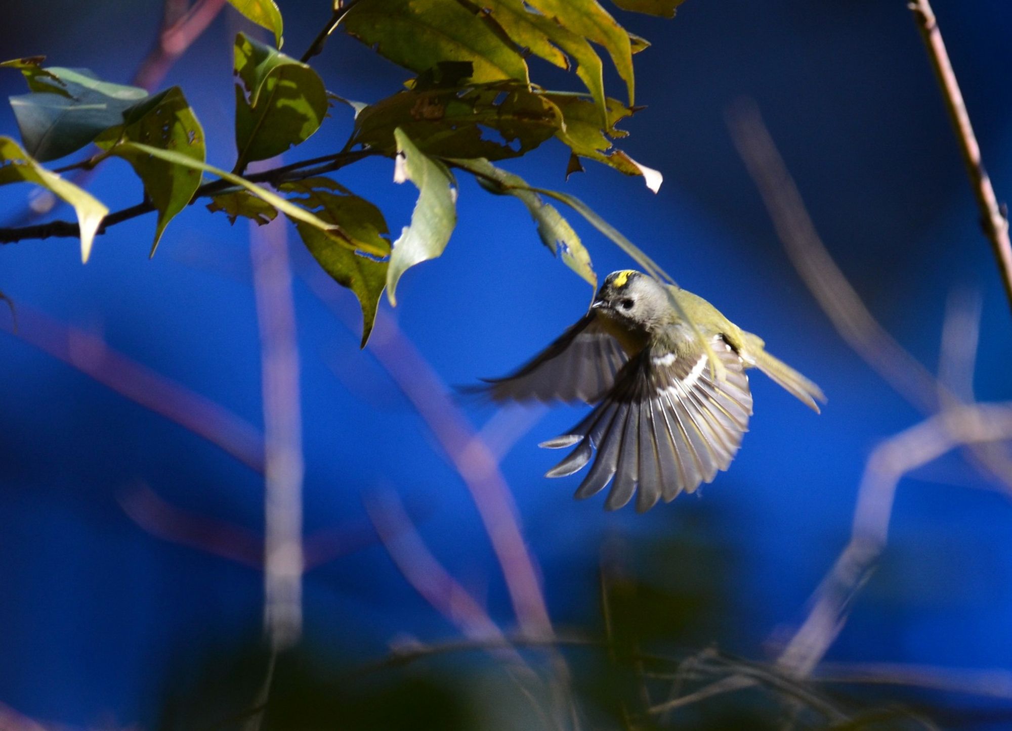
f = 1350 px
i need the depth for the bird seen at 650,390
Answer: The bird seen at 650,390 appears at a camera distance of 35.1 cm.
